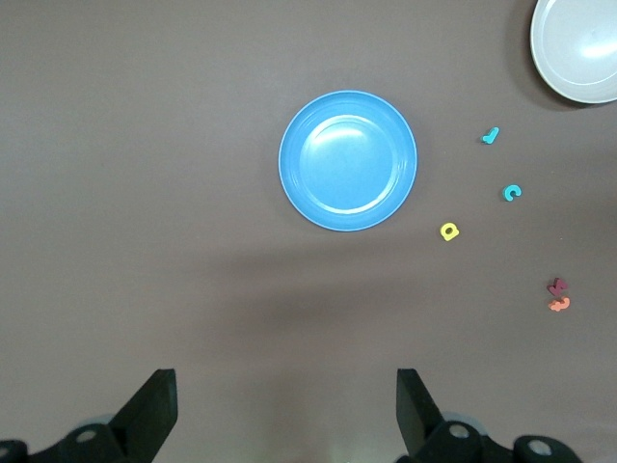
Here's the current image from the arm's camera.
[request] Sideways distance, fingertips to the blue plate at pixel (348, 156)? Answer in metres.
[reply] Right by 0.063m
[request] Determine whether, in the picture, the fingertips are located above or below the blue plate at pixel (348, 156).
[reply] Below
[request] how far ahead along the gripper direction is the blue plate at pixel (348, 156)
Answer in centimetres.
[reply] 39.5cm
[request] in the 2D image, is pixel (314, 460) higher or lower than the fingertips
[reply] Lower
